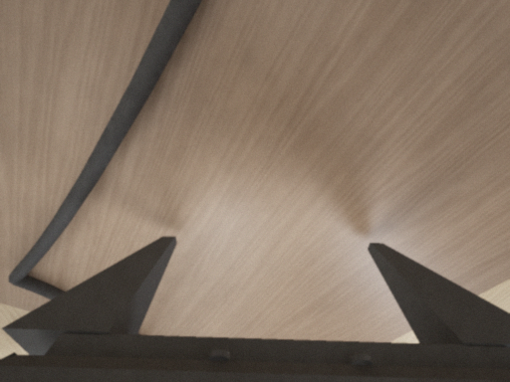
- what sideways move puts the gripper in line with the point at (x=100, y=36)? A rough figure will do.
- Measured left/right from the fingertips, the point at (x=100, y=36) sits 6 cm left.
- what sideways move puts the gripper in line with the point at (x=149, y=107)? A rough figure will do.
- Measured left/right from the fingertips, the point at (x=149, y=107) sits 5 cm left.
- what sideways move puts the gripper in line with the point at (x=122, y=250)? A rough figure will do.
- Measured left/right from the fingertips, the point at (x=122, y=250) sits 8 cm left.
